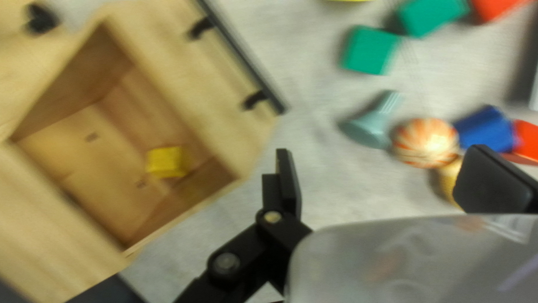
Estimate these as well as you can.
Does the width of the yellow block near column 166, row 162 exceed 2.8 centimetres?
Yes
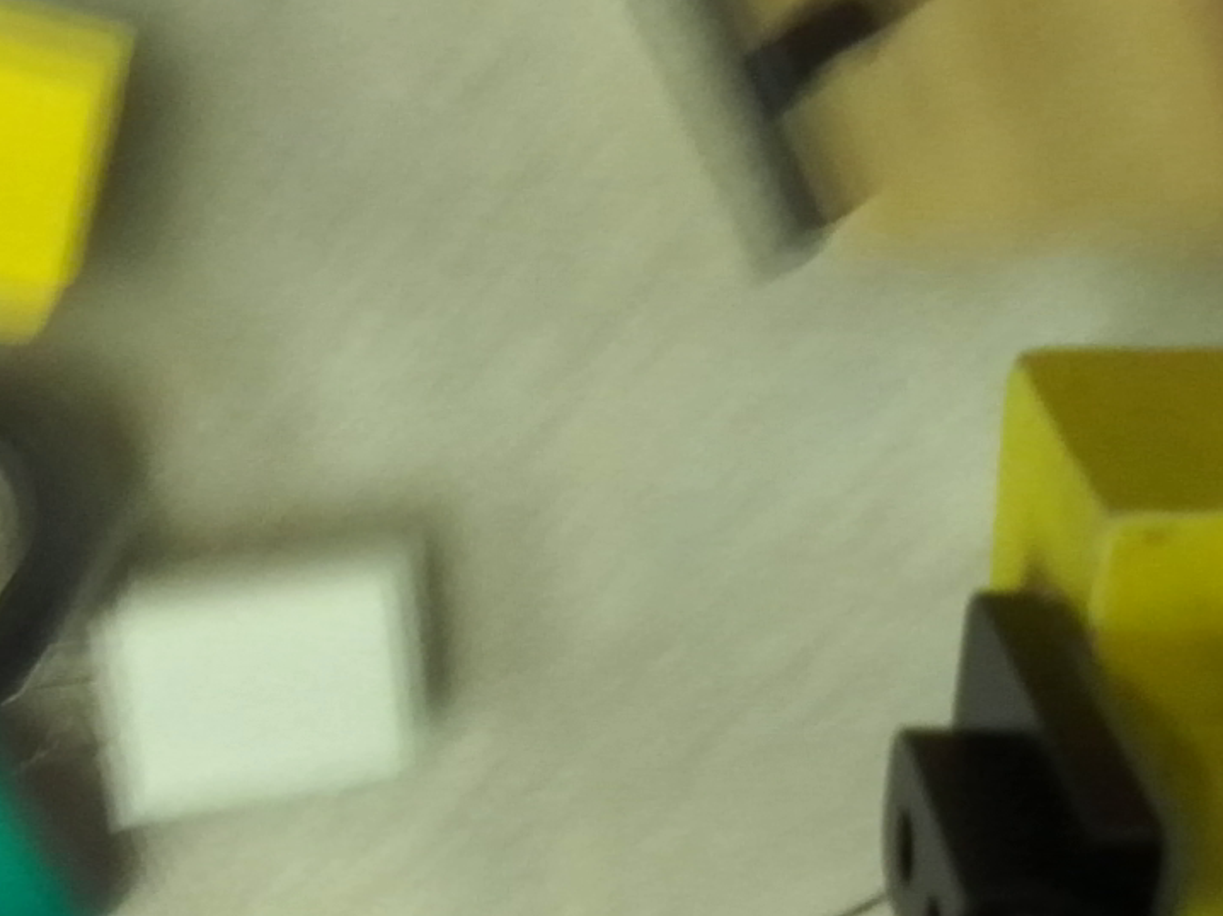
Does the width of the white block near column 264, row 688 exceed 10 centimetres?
No
